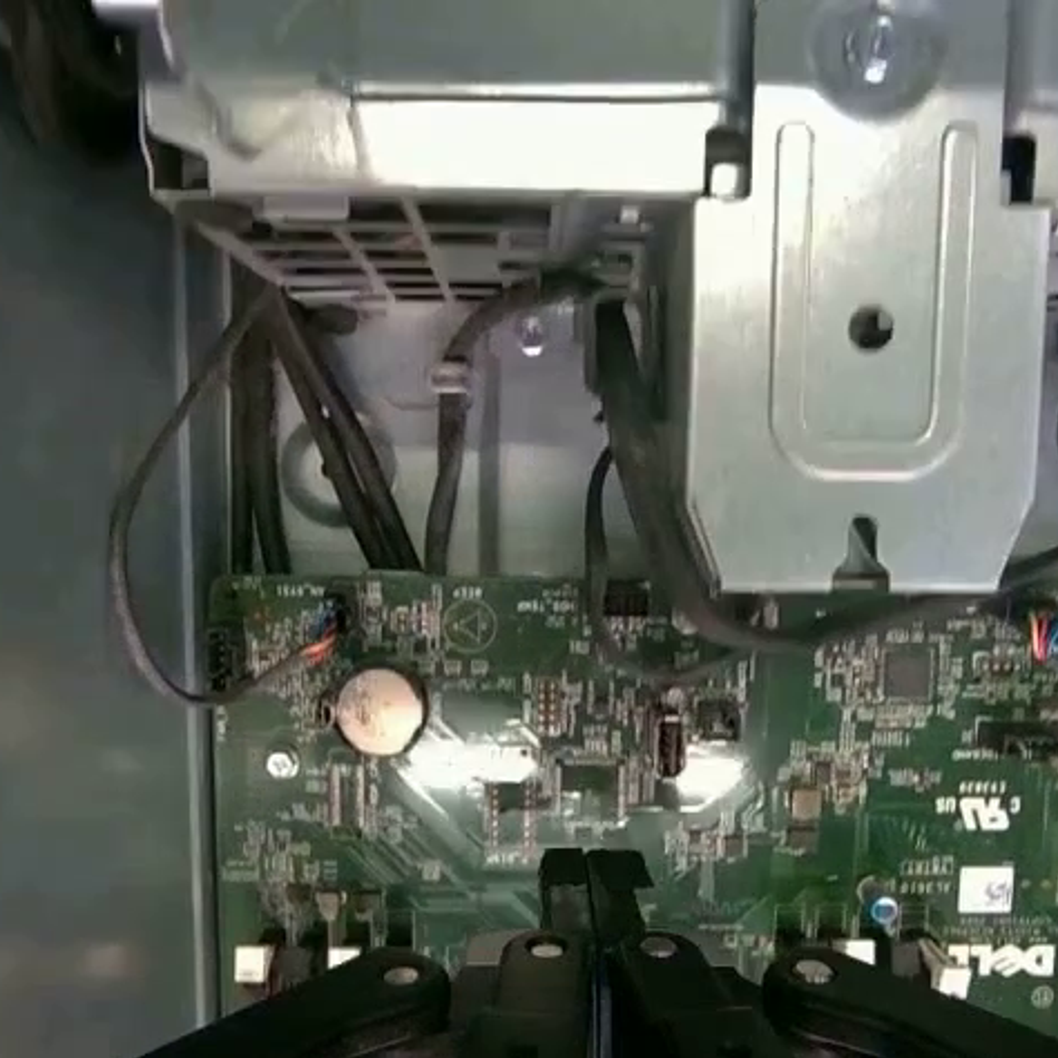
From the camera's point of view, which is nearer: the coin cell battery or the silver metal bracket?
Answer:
The silver metal bracket
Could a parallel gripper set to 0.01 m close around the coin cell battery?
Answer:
No
